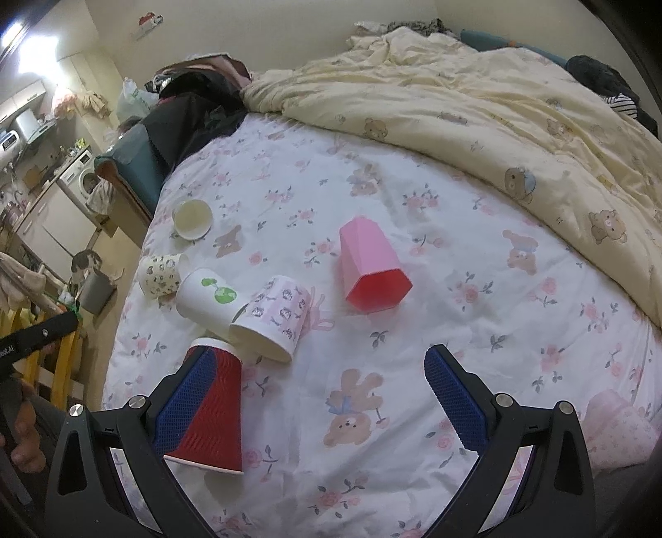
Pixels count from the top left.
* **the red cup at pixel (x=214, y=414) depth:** 178 millimetres.
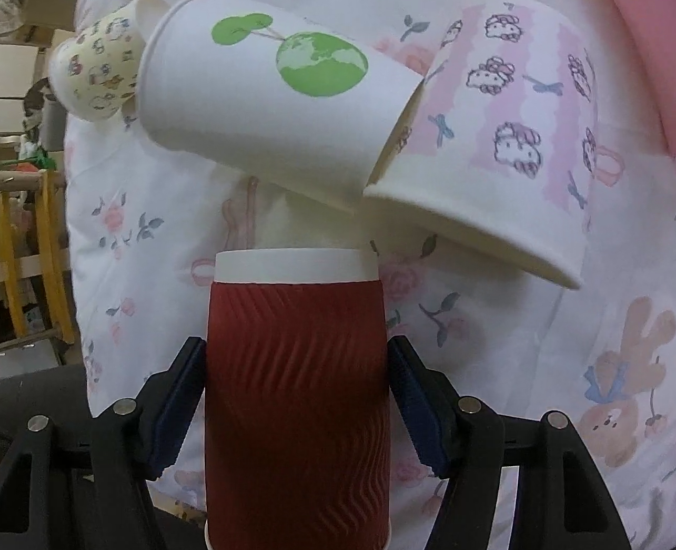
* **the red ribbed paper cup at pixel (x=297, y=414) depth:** 85 millimetres.
